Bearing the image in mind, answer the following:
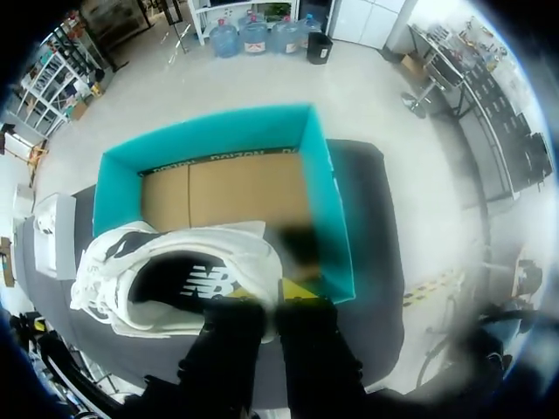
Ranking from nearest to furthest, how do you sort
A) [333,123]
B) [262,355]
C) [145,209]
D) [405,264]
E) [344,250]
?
[344,250] < [262,355] < [145,209] < [405,264] < [333,123]

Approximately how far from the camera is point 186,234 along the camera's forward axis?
0.11 m

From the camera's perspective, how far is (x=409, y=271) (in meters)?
1.05

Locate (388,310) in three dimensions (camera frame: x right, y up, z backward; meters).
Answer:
(0.278, -0.239, -0.337)

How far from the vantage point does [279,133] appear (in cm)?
32.1

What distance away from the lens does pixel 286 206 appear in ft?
1.21

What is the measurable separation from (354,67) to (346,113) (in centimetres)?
82.0

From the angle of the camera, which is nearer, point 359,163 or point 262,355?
point 262,355

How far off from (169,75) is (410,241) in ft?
9.28

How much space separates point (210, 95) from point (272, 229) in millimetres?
1523

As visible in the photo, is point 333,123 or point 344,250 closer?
point 344,250

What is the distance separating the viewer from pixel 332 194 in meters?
0.23

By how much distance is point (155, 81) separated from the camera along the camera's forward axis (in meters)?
1.40

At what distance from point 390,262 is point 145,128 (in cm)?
195.1

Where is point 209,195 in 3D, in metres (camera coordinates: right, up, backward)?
(-0.136, 0.035, -0.371)

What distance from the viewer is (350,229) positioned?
1.206 ft

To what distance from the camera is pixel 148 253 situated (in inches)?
3.90
